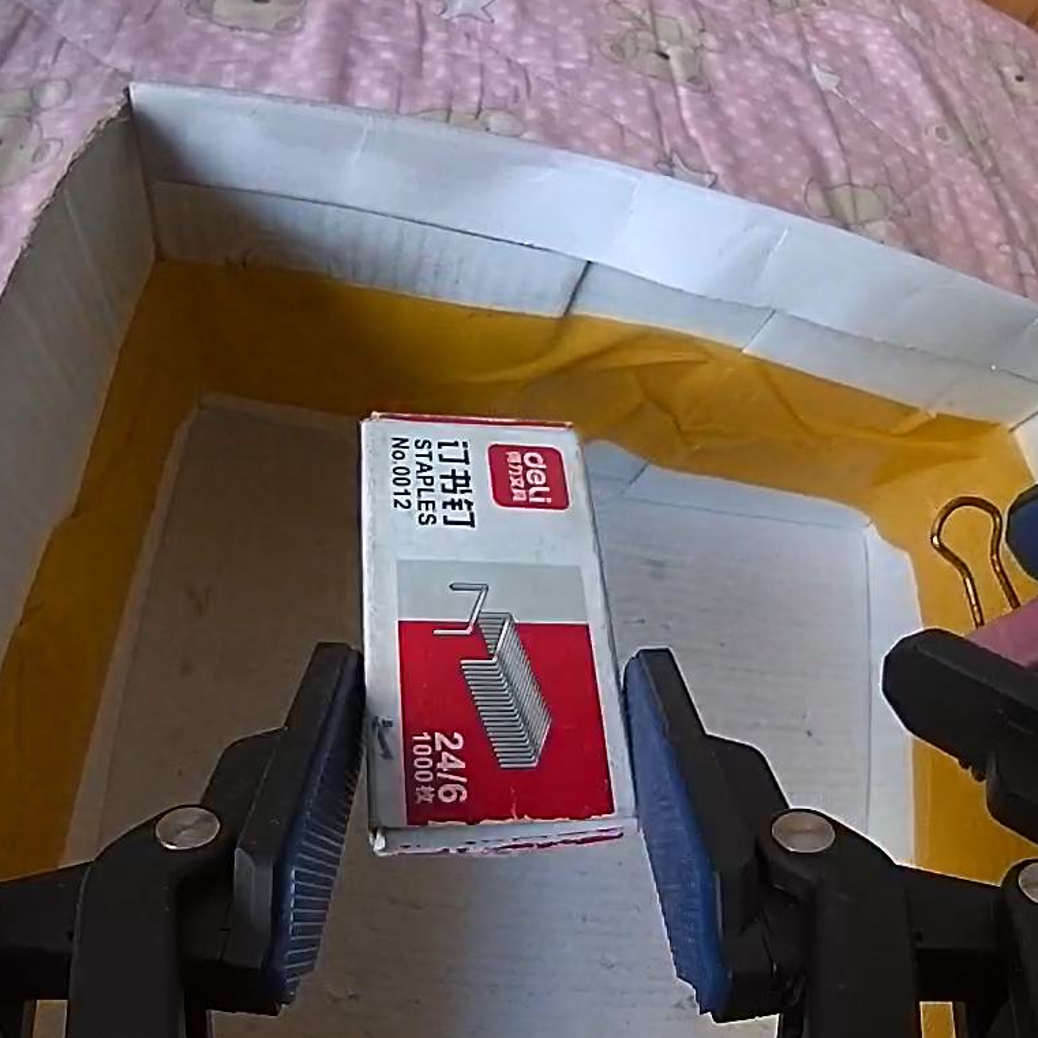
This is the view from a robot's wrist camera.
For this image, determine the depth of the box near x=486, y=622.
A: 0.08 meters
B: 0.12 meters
B
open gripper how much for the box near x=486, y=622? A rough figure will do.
0.04 meters.
